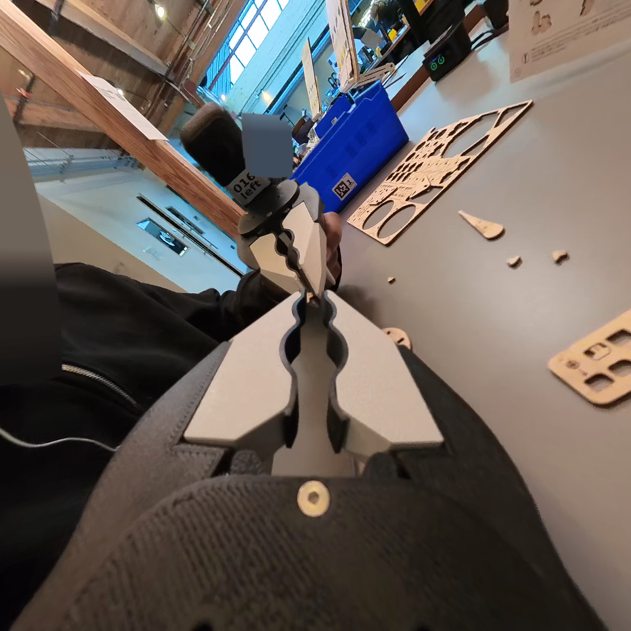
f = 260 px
<question>Please verify whether the lens is less than 50 cm from the point at (397, 67).</question>
<answer>No</answer>
<question>Which lies at a shorter distance from the camera: the point at (65, 389) or the point at (234, 227)?</question>
<answer>The point at (65, 389)</answer>
<question>Estimate depth: the point at (452, 364). I need it in cm.</question>
<answer>15.7 cm</answer>
<question>How far back from the lens is the point at (433, 307) in cm?</question>
<answer>19.4 cm</answer>
